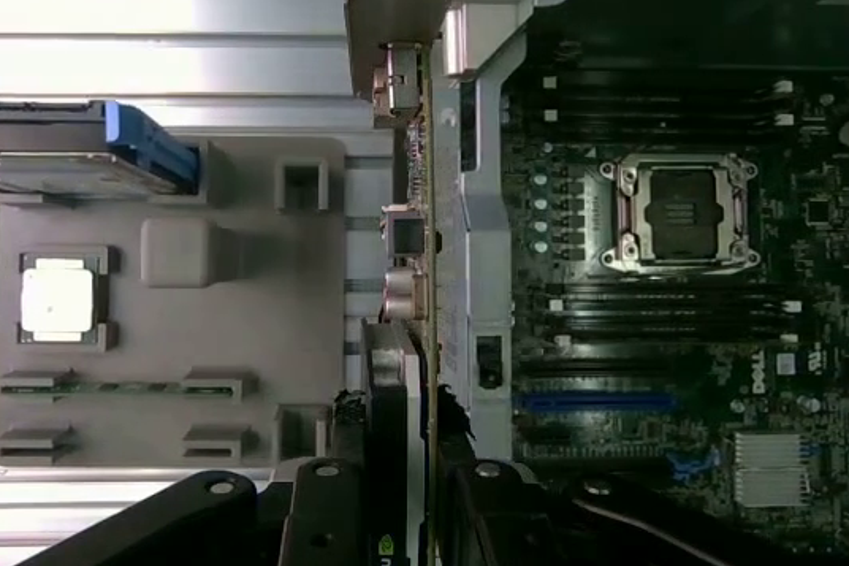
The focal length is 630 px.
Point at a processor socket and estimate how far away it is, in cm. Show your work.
Location: (680, 203)
Opposite edges: (616, 215), (748, 211)
Size in pixels = sqrt((748 - 616)**2 + (215 - 211)**2) = 132 px
Actual size ~ 8.4 cm
Depth = focal length * actual size / size in pixels = 630 * 8.4 / 132 = 40.1 cm
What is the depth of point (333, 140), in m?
0.400
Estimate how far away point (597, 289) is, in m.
0.386
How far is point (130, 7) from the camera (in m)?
0.406
